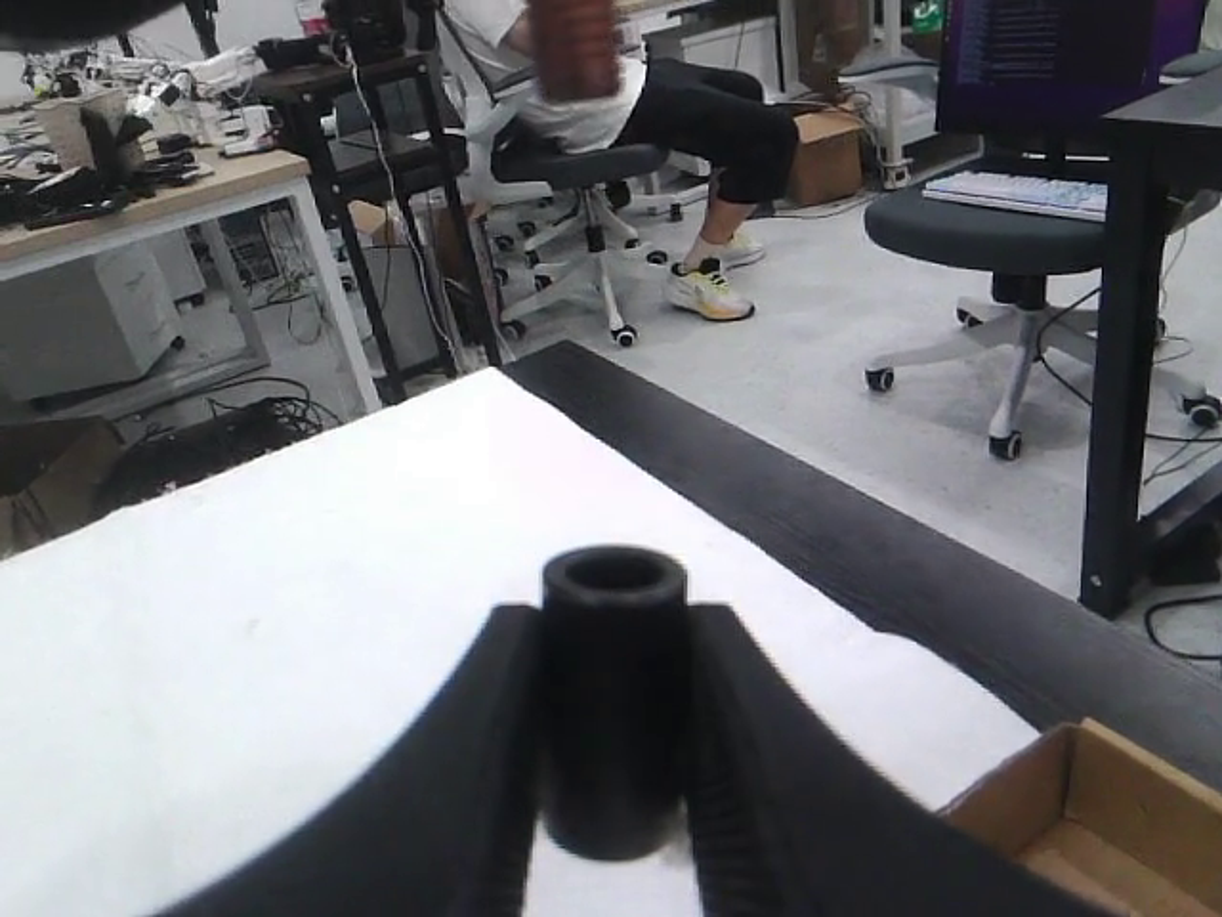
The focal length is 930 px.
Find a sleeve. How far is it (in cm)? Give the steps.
Position in the image: (611, 736)
Edges: (615, 545), (615, 860)
Size in pixels = 860 - 545 = 315 px
Real size ≈ 3.7 cm
Distance = focal length · real size / size in pixels = 930 · 3.7 / 315 = 10.9 cm
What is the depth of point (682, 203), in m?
3.462
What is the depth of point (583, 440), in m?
0.623
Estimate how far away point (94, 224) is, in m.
1.506
